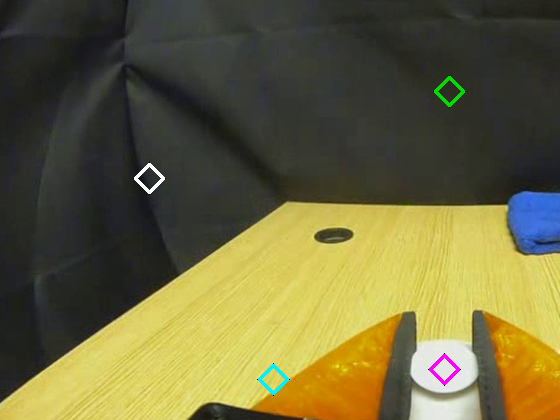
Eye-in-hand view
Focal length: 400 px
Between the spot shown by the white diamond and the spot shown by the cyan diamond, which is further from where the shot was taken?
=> spot shown by the white diamond
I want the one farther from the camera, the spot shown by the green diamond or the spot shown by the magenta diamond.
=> spot shown by the green diamond
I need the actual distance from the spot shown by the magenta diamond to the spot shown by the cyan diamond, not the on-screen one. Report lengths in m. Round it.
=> 0.21
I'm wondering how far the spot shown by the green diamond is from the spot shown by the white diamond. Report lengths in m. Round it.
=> 0.56
